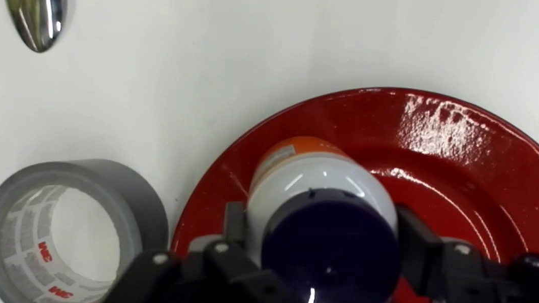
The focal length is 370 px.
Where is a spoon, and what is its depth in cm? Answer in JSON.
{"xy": [38, 26], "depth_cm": 25.8}
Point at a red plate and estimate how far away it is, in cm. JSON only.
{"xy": [330, 117], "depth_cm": 23.0}
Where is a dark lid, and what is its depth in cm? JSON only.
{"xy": [330, 249], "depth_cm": 14.0}
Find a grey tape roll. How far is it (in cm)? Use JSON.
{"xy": [145, 213], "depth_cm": 24.4}
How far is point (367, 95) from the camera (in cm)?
22.4
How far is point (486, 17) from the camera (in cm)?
23.1
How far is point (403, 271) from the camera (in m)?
0.153
